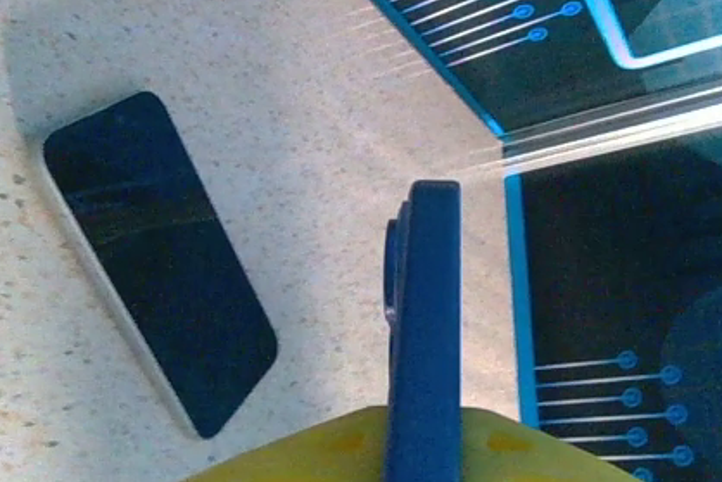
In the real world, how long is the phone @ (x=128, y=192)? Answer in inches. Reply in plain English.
I make the phone @ (x=128, y=192) about 5.7 in.

